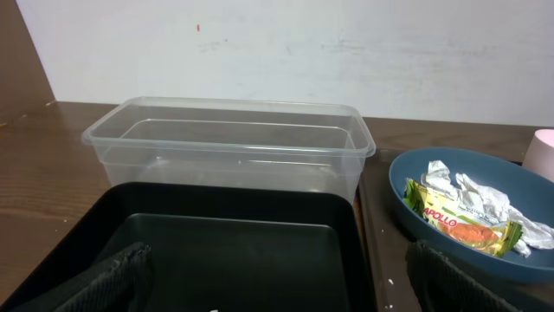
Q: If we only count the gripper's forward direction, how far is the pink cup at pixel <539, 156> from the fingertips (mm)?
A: 242 millimeters
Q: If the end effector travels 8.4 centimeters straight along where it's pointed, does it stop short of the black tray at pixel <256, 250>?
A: yes
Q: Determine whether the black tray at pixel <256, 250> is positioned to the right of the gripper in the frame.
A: no
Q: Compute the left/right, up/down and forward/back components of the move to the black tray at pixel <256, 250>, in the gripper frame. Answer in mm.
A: 23 millimeters left, 146 millimeters down and 151 millimeters forward
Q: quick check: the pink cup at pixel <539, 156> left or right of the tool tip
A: right
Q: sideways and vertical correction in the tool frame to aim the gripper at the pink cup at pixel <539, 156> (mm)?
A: 325 millimeters right and 80 millimeters down
